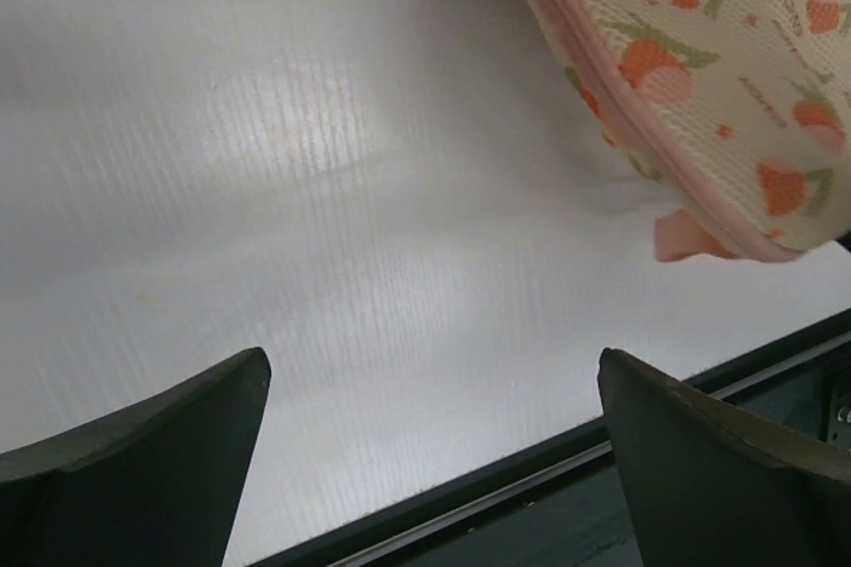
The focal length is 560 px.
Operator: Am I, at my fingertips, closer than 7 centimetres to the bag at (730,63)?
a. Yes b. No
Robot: b.
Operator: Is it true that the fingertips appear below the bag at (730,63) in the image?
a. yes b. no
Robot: a.
